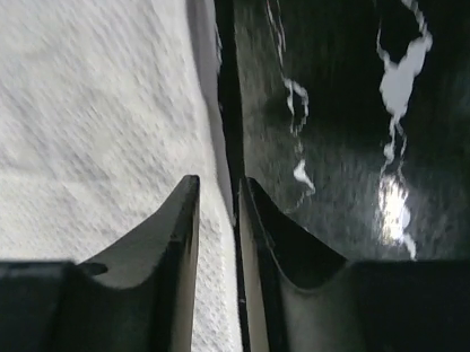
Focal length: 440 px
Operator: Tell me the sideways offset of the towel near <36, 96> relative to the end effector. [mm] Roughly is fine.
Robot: Left 86 mm
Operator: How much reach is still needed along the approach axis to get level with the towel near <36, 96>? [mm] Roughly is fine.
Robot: Approximately 64 mm
